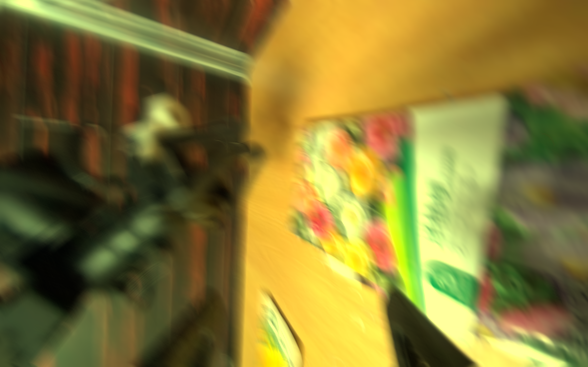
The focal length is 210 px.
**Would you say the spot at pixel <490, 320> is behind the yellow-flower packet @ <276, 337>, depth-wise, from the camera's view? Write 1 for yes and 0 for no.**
0

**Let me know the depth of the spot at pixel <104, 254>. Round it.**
Its depth is about 0.18 m.

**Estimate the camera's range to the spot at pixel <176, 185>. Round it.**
Looks like 0.16 m.

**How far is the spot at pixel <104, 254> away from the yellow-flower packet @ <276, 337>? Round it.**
Roughly 0.24 m in a straight line.

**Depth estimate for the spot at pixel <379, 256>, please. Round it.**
0.16 m from the camera.

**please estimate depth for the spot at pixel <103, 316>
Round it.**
Roughly 0.43 m from the viewpoint.

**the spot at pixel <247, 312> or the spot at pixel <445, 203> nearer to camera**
Pretty sure it's the spot at pixel <445, 203>.

